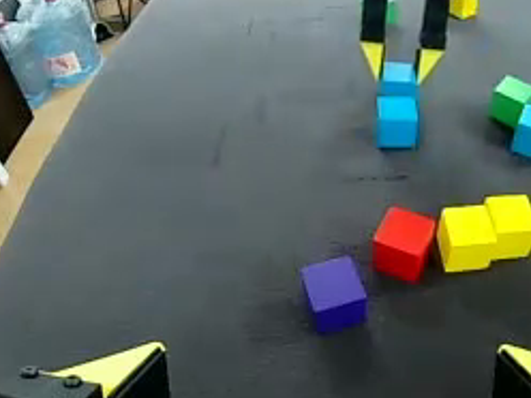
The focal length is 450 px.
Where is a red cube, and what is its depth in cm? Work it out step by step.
Location: (405, 232)
Opposite edges: (391, 275), (412, 212)
Span in pixels = sqrt((412 - 391)^2 + (275 - 212)^2) = 66 px
Real span: about 4.1 cm
Depth = focal length * real span / span in pixels = 450 * 4.1 / 66 = 28.0 cm
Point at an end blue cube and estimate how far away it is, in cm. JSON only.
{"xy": [397, 75], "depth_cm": 37.6}
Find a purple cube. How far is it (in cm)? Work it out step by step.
Location: (335, 289)
Opposite edges: (327, 262), (344, 326)
Span in pixels = sqrt((344 - 327)^2 + (326 - 262)^2) = 66 px
Real span: about 3.8 cm
Depth = focal length * real span / span in pixels = 450 * 3.8 / 66 = 25.9 cm
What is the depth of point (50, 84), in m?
1.856
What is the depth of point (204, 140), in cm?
38.4
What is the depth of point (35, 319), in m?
0.265
